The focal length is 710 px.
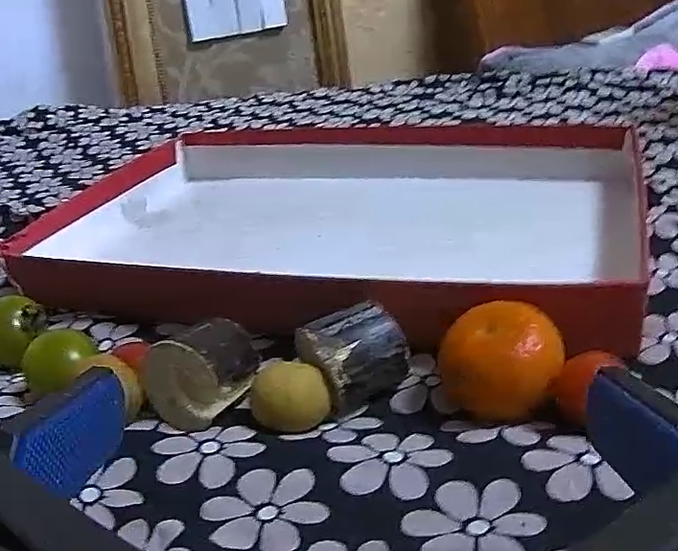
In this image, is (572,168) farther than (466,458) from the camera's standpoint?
Yes

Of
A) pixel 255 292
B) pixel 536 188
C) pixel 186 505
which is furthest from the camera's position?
pixel 536 188

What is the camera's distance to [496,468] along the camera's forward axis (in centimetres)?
20.6

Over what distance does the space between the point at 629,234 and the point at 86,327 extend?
0.267 m

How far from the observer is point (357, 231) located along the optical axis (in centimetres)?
39.6

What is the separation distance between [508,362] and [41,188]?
493 mm

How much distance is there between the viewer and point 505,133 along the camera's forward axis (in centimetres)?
42.0

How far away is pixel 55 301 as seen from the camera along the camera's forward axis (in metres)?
0.351

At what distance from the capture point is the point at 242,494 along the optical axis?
0.214 meters

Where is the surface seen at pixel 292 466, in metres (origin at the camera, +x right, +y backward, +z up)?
(-0.015, -0.223, -0.061)

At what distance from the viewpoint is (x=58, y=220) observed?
1.323ft

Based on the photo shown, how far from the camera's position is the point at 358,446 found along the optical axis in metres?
0.230

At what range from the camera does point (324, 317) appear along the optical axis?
26.5 centimetres

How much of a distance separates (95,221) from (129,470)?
24.1 cm

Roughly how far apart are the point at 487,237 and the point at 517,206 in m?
0.039

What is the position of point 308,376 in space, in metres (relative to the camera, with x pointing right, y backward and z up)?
(-0.011, -0.249, -0.035)

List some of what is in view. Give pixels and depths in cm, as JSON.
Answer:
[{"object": "tray", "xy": [336, 288], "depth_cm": 28.1}]

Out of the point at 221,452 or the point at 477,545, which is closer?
the point at 477,545
